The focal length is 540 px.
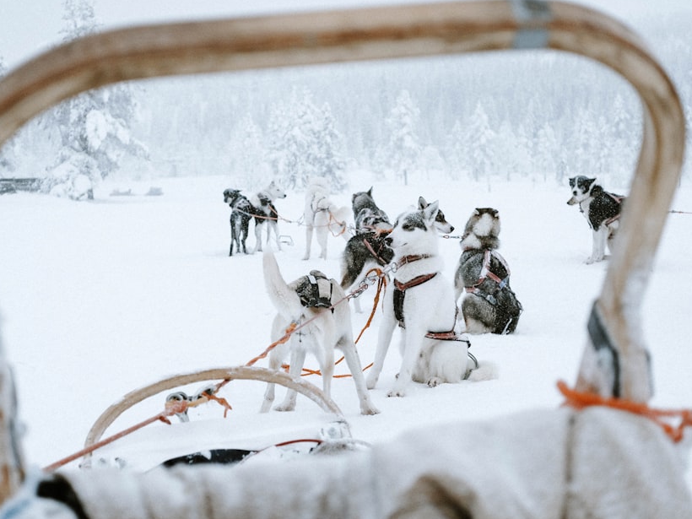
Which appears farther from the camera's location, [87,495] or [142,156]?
[142,156]

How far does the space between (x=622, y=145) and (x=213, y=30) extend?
4849 cm

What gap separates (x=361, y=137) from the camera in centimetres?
5366

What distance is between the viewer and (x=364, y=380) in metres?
3.85

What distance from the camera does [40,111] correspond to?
0.53 metres

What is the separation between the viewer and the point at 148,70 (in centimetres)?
53

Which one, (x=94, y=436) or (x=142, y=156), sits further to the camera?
(x=142, y=156)

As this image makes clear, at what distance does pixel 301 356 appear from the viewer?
11.2 feet

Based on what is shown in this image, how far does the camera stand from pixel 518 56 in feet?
2.09

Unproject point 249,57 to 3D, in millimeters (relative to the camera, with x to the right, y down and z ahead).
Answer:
(-93, -192, 519)

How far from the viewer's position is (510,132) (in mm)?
50150

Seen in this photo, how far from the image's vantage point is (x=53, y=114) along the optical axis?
22.6m

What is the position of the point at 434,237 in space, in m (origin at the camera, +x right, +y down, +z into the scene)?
(0.66, -0.16, 4.11)

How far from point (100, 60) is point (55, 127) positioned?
28.0m

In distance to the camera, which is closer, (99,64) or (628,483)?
(99,64)

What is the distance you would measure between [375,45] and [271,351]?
295 centimetres

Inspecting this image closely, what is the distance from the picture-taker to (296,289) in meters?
3.26

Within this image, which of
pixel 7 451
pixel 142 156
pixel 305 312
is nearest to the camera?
pixel 7 451

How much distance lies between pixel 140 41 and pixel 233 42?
9 cm

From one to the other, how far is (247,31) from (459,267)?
5539 millimetres

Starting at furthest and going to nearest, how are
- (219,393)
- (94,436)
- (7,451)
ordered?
(219,393) → (94,436) → (7,451)

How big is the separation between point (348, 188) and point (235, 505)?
1398 inches

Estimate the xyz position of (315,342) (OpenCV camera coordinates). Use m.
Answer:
(-0.19, 0.51, 3.30)
